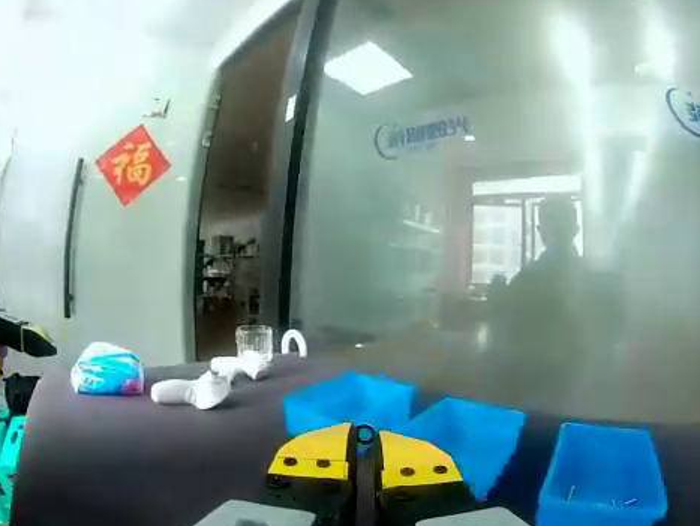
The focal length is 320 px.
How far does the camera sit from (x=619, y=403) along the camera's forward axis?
340mm

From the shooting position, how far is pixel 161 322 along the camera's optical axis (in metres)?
1.47

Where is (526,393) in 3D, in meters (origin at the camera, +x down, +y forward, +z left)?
(0.229, 0.464, -0.310)

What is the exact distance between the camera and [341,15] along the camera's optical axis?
0.86 metres

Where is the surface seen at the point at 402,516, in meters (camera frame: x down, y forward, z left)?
(0.056, 0.053, -0.011)

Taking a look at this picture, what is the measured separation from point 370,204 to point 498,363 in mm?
445

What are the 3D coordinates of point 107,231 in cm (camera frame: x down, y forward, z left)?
(-17.8, 127.0, 124.5)

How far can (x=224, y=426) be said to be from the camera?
0.38 m

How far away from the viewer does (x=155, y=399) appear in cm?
39.4

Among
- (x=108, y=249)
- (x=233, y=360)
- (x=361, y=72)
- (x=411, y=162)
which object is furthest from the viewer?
(x=108, y=249)

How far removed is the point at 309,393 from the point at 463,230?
398mm

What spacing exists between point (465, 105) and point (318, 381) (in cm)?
64.1

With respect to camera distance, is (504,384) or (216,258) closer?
(504,384)

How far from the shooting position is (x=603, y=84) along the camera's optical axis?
1.203ft

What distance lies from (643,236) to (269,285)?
0.91m

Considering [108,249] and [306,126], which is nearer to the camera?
[306,126]

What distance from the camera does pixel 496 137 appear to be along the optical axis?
1.721 ft

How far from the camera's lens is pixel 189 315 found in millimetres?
1566

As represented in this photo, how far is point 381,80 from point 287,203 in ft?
1.42

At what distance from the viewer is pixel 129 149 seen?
1312 millimetres

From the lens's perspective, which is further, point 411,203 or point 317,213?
point 317,213

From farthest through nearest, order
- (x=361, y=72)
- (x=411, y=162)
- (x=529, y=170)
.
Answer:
(x=361, y=72) → (x=411, y=162) → (x=529, y=170)

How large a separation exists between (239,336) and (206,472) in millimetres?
422
